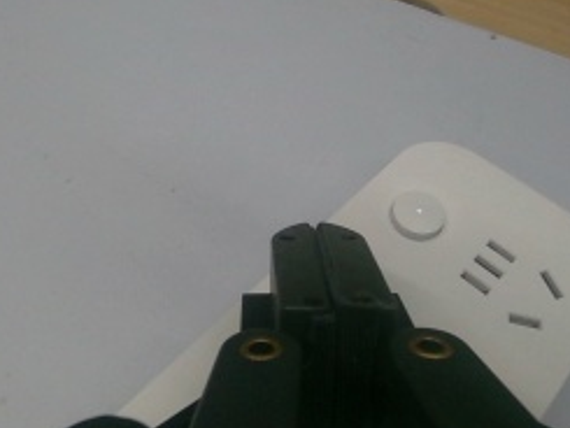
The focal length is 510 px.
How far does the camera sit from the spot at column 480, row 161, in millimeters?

148 mm from the camera.

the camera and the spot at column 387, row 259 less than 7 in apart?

Yes.

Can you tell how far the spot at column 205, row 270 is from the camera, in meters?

It's about 0.16 m away.

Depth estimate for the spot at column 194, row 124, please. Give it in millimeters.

187 mm, roughly.

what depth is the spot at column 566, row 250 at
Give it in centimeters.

That's 13 cm.

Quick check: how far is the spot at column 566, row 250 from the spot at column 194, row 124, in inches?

Best guess: 5 in.

